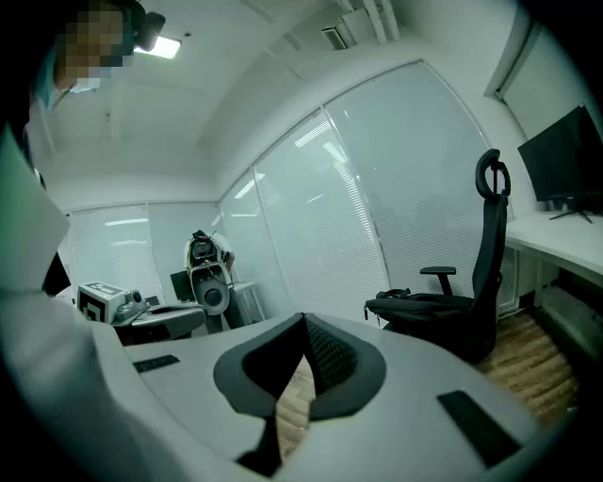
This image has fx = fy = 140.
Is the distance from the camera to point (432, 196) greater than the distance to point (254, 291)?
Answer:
nope
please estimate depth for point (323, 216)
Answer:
Roughly 1.41 m from the viewpoint.
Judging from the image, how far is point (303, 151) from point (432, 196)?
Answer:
It's about 1.32 m.
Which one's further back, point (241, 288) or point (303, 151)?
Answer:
Point (241, 288) lies farther out.
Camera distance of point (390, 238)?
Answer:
1.10 m from the camera.
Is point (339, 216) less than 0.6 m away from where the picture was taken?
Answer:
nope
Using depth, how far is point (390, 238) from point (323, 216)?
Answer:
Around 0.65 m, point to point.
